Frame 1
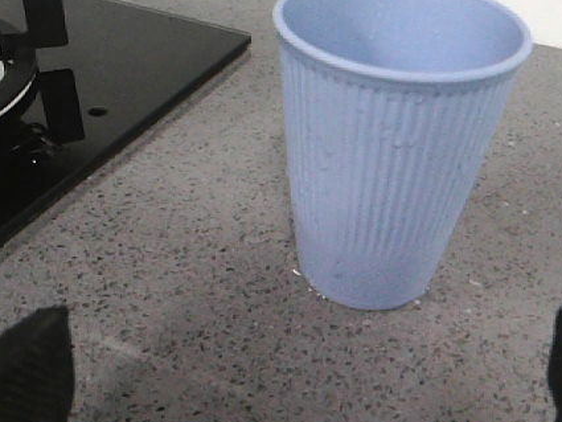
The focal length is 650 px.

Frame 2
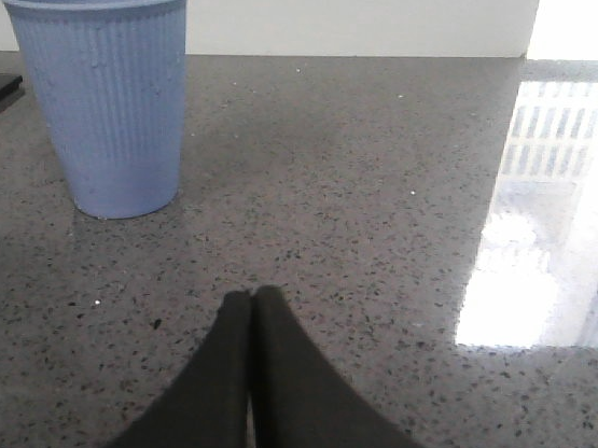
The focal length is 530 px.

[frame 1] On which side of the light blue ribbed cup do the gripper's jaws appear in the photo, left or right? Left.
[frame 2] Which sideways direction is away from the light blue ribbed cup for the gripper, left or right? Right.
